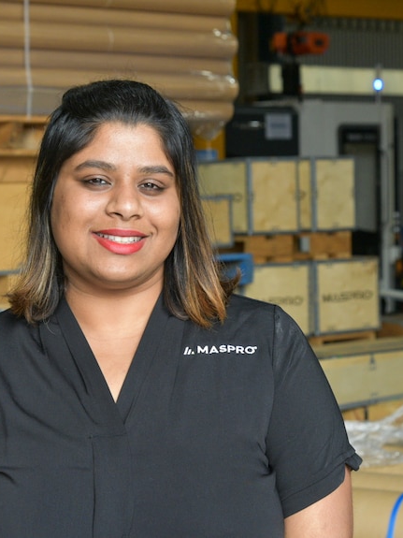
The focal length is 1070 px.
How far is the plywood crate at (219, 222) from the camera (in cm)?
655.5
